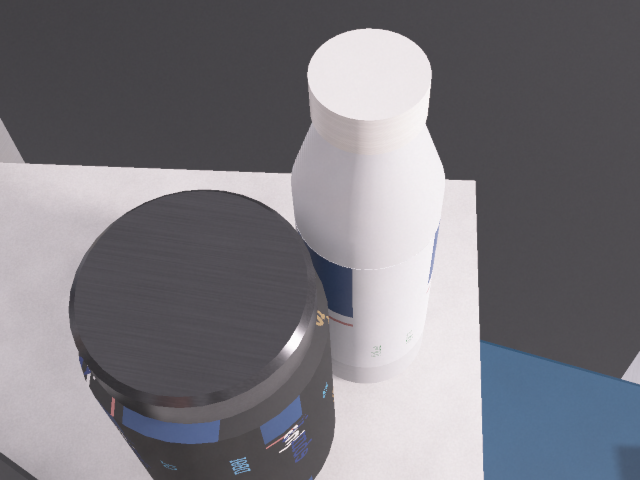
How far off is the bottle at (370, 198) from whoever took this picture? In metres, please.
0.219
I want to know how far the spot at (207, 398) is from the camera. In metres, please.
0.201
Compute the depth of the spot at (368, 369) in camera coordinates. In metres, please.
0.301
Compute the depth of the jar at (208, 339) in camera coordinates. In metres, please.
0.208
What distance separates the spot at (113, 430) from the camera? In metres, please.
0.306
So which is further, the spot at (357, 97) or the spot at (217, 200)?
spot at (217, 200)
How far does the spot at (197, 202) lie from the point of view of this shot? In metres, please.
0.230
